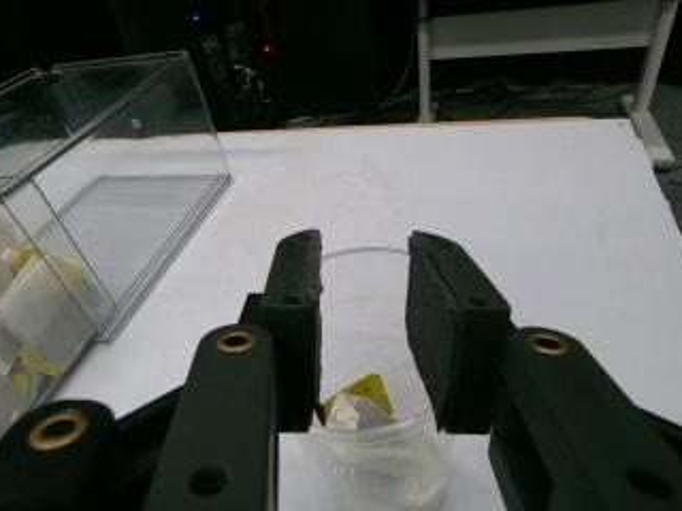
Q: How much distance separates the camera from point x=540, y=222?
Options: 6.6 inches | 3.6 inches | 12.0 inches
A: 12.0 inches
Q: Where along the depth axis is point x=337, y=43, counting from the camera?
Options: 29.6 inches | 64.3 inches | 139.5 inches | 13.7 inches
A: 64.3 inches
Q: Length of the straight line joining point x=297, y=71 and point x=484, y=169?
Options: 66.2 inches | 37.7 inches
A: 66.2 inches
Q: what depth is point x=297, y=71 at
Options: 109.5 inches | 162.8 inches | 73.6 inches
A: 73.6 inches
